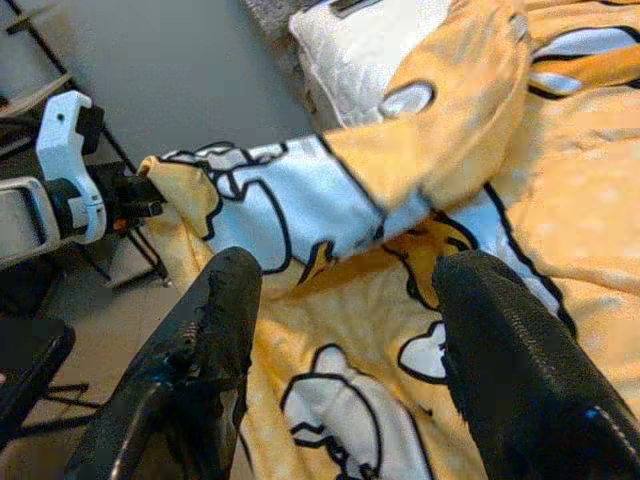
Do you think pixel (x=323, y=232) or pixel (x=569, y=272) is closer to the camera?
pixel (x=569, y=272)
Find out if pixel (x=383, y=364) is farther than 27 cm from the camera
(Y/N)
Y
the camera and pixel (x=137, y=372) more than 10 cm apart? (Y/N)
N
